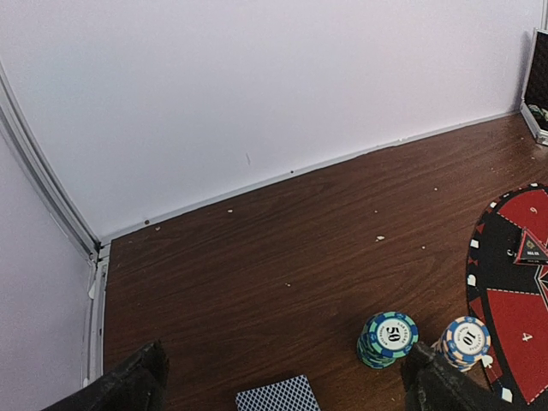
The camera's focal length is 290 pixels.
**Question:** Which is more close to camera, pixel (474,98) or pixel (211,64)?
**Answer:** pixel (211,64)

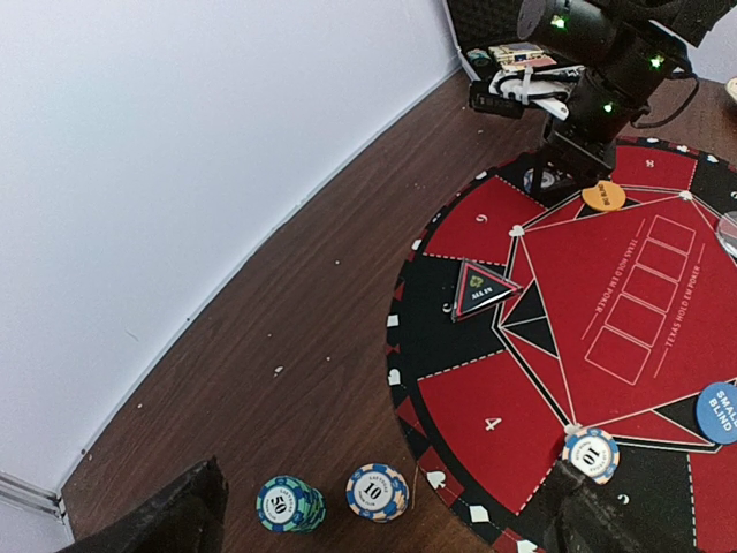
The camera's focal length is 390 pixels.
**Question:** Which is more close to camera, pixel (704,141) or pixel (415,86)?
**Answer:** pixel (704,141)

